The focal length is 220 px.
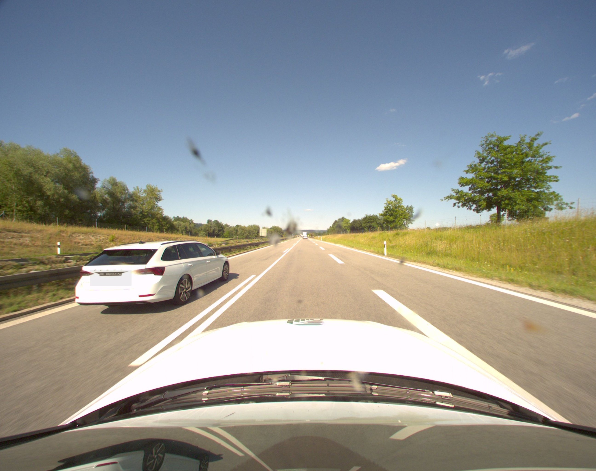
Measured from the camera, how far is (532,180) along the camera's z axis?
16719mm

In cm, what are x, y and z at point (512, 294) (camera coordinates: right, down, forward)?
(547, 154, 580)

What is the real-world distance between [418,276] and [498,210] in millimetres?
17300

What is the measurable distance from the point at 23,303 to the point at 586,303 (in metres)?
9.37

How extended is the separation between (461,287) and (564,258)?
6371 millimetres

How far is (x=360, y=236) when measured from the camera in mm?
44282

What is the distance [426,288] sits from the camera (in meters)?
6.23

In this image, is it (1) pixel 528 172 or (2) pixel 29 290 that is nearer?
(2) pixel 29 290

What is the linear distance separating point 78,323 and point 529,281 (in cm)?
1060

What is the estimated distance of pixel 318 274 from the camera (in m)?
8.77

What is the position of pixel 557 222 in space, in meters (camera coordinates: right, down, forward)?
(13.07, -0.57, 11.40)

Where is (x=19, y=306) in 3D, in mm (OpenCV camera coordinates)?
(-2926, 740, 2311)

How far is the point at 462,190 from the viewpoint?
18584 mm

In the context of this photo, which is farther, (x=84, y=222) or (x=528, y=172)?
(x=84, y=222)

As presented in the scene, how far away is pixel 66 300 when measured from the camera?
2627 mm

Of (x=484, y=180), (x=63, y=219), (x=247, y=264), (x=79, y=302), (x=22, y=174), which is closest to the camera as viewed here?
(x=79, y=302)

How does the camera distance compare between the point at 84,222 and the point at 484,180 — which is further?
the point at 84,222

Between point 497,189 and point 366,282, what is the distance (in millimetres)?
18355

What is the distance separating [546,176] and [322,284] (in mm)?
21758

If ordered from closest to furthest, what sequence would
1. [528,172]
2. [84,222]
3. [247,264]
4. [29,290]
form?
1. [29,290]
2. [247,264]
3. [528,172]
4. [84,222]

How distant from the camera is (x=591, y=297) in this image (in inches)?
206

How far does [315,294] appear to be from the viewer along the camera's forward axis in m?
5.81

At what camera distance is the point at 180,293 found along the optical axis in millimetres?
4920
